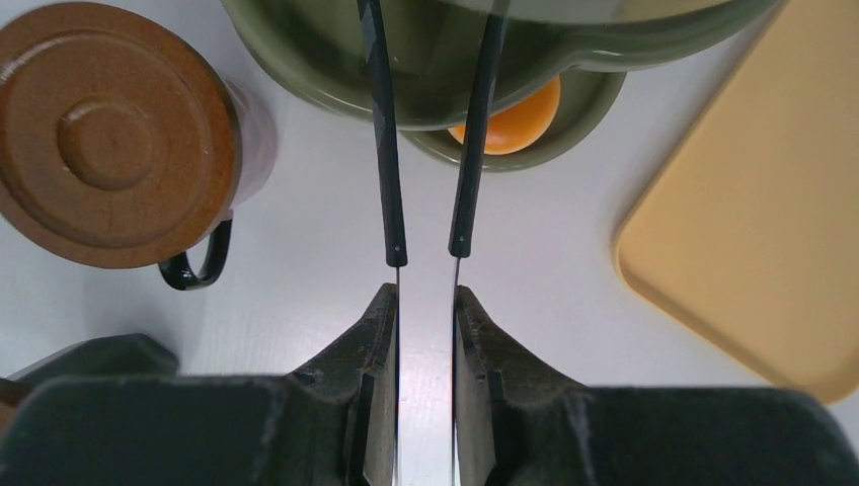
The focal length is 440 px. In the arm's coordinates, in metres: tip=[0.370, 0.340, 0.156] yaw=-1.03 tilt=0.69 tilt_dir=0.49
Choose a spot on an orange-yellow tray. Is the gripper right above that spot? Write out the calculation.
Orange-yellow tray: at (737, 238)
Where the gripper would land: (420, 224)
Gap right in the picture: about 0.222 m
Gap up in the picture: about -0.011 m
Picture right, in the arm's axes = (cos(yaw), sin(yaw)) = (cos(-1.03), sin(-1.03)) = (0.515, -0.857)
Picture up, in the arm's axes = (-sin(yaw), cos(yaw)) = (0.857, 0.515)
Move = gap right * picture right + gap up * picture up = 0.222 * (0.515, -0.857) + (-0.011) * (0.857, 0.515) = (0.105, -0.196) m
Target = tip + move = (0.370, 0.340) + (0.105, -0.196) = (0.475, 0.144) m
Length of the move = sqrt(0.105^2 + (-0.196)^2) = 0.222 m
Lined up (within 0.02 m)? 0.222 >= 0.02, so no
